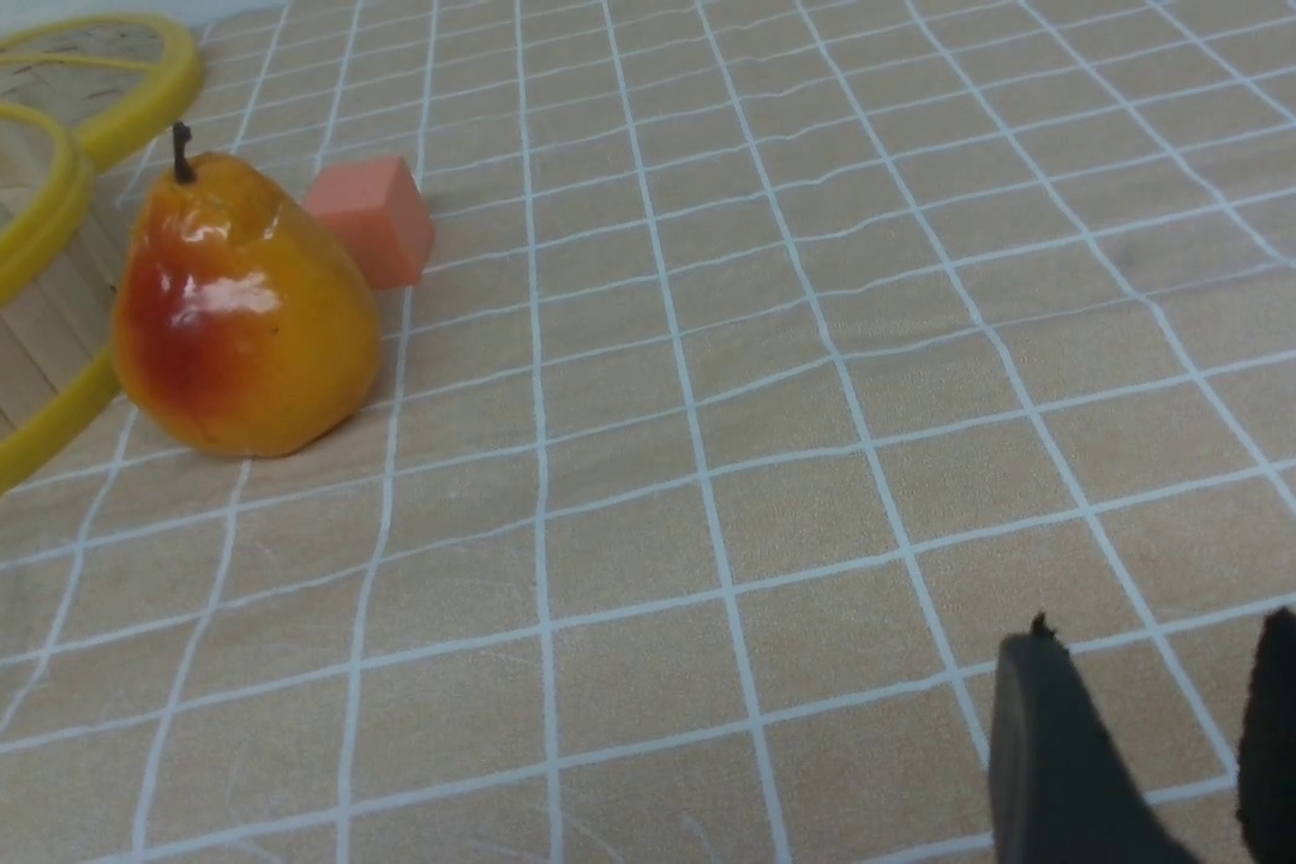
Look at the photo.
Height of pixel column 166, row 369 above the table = 4.5 cm
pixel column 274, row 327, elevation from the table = 4.7 cm
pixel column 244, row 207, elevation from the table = 7.5 cm
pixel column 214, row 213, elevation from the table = 7.7 cm
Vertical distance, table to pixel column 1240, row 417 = 0.0 cm
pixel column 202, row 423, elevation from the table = 2.6 cm
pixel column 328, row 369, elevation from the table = 2.7 cm
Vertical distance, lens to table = 20.8 cm
